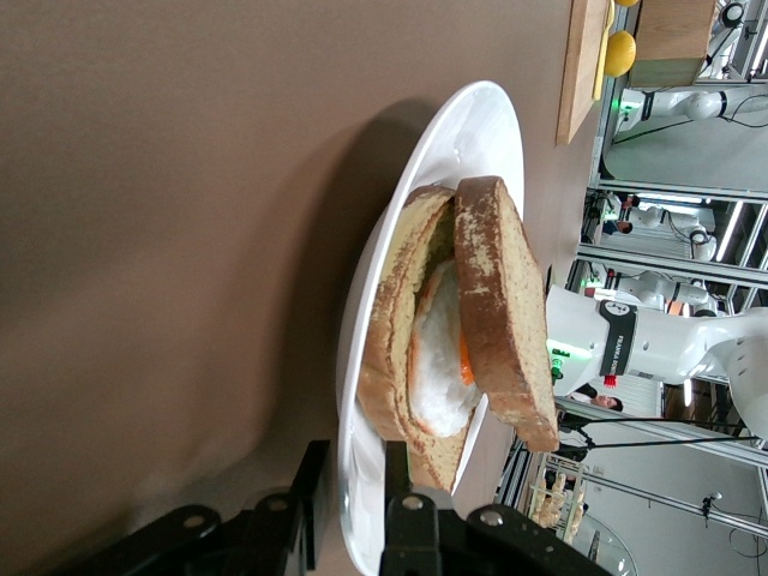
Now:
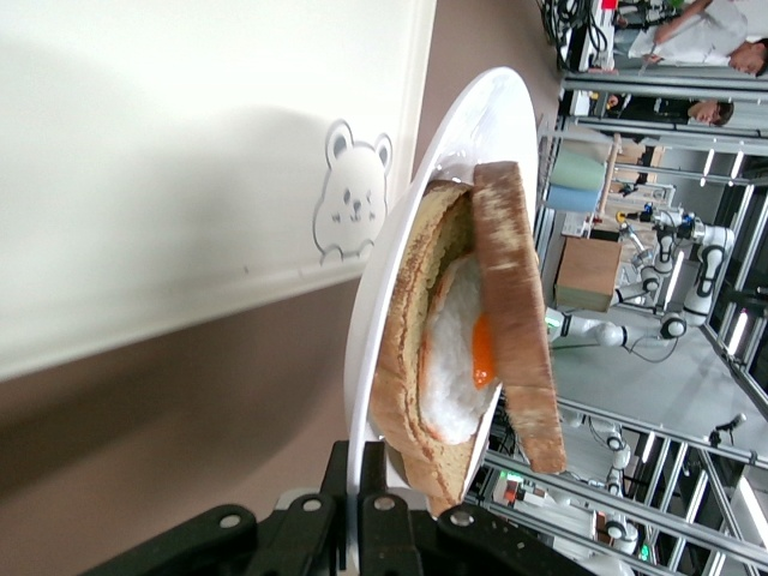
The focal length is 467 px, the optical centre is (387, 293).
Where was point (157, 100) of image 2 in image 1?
out of view
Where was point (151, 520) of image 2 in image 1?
[239, 105]
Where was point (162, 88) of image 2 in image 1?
out of view
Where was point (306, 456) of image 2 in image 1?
hidden
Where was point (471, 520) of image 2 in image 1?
on the gripper
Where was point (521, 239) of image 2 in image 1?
moved
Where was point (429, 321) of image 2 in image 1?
moved
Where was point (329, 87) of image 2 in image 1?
out of view
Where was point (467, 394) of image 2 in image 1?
moved
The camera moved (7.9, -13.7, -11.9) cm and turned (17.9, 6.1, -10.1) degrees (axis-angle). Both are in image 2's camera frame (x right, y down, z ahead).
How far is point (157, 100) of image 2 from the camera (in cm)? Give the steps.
In image 1: out of view, so can't triangulate
Depth by eye ≈ 19.0 cm
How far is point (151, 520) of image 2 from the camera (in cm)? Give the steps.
In image 1: (239, 105)
Lens distortion: small
Corrected for the turn = (239, 105) rotated by (-17.9, -6.1, 10.1) degrees = (218, 230)
Parallax in y = 230 - 520 = -290 px
Pixels from centre = 230 - 293 = -63 px
Depth = (focal length × move down - pixels from centre × move ahead) / parallax = (467 × (-13.7) - (-63) × (-11.9)) / (-290) = (-6397.9 - 749.7) / (-290) = -7147.6 / (-290) = 24.6 cm
